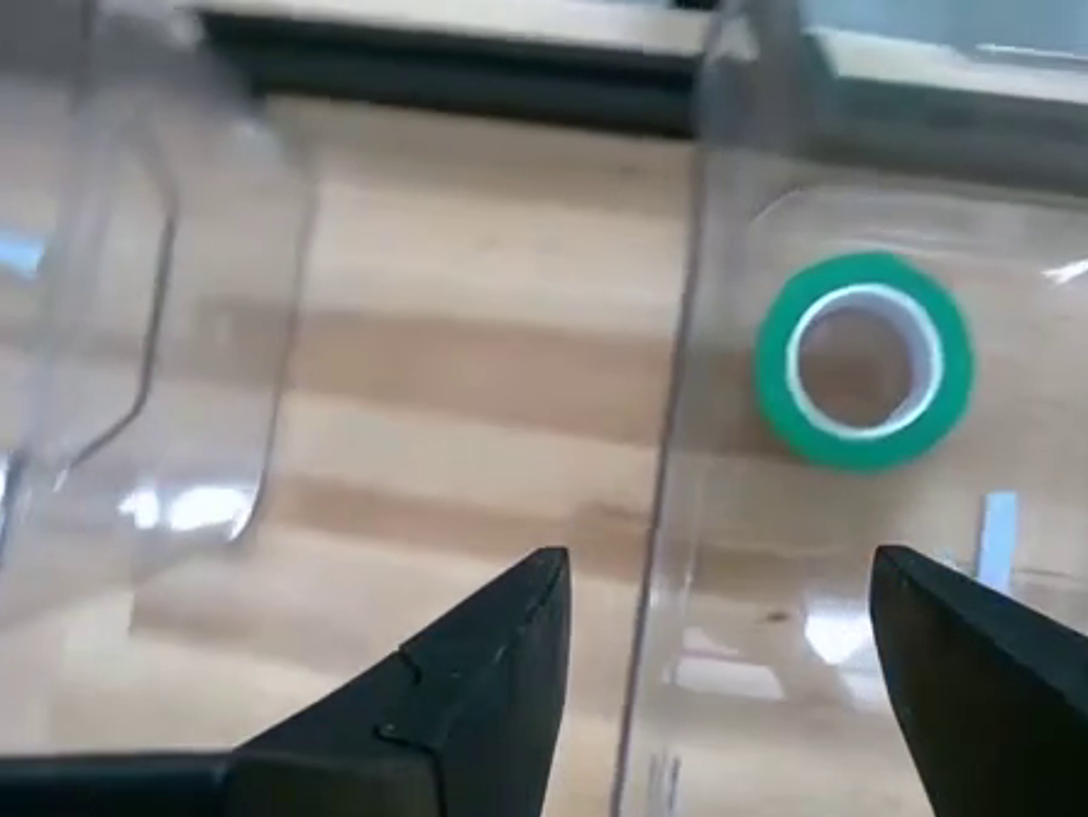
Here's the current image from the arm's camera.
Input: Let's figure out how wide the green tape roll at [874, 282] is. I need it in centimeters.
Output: It's about 5.9 cm across.
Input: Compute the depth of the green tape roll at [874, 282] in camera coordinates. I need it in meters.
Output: Roughly 0.220 m.
